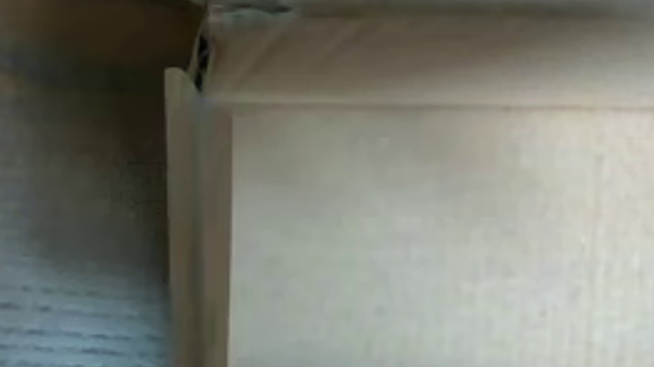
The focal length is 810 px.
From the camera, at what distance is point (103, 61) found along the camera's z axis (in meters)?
0.16

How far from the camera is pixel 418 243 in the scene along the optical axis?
0.17 m

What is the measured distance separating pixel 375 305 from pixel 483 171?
0.04 metres

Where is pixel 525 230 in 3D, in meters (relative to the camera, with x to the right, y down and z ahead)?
(0.040, 0.010, 0.176)

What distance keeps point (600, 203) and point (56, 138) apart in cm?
11.3

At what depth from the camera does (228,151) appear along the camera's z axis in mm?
163

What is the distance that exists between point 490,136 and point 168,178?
0.216 feet

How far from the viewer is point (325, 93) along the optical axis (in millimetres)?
165

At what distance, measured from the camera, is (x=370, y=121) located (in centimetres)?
16.7

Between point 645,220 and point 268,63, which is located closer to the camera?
point 268,63

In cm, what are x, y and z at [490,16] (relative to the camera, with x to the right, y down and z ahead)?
(3.1, -3.3, 16.6)

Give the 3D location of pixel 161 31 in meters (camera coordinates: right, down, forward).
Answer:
(-0.034, -0.031, 0.162)

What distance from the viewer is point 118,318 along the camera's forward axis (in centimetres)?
16.4

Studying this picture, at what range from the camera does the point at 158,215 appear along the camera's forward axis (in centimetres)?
16.5

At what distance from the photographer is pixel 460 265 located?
0.17 meters

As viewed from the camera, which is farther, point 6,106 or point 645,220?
point 645,220

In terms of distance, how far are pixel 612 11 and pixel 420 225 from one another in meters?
0.06

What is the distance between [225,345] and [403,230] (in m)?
0.04

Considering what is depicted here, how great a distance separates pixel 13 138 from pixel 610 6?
12.2 centimetres

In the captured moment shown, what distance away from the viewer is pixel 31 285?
160mm
